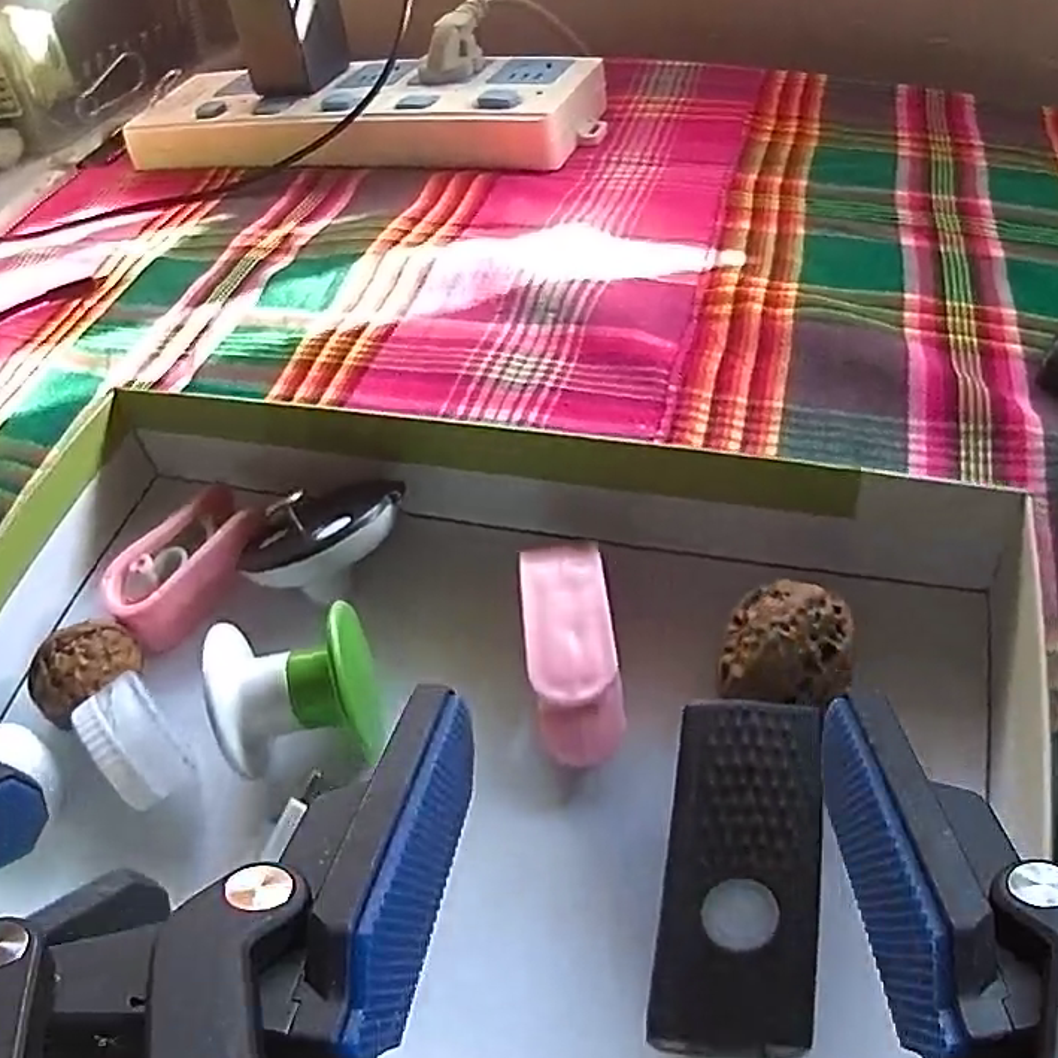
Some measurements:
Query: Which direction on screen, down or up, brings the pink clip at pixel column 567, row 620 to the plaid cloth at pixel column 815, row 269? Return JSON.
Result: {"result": "up"}
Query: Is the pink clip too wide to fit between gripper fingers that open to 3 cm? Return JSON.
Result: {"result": false}
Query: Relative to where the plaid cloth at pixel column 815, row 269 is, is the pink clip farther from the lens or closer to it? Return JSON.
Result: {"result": "closer"}
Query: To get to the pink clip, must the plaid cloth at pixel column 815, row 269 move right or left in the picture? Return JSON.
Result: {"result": "left"}
